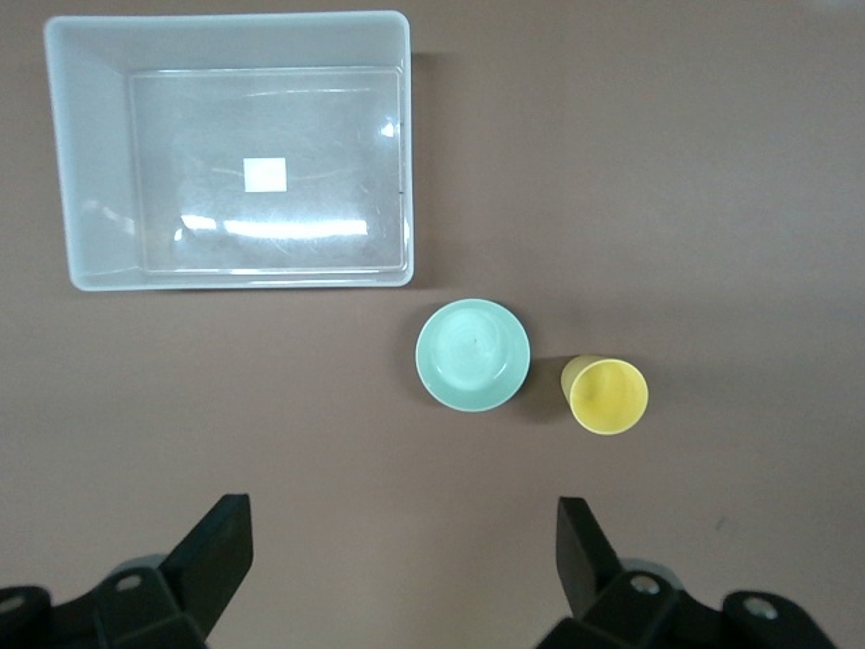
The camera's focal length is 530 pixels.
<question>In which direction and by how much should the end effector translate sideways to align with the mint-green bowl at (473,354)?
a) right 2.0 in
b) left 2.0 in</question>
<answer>a</answer>
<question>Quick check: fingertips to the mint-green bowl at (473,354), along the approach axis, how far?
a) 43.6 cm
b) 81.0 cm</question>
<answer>a</answer>
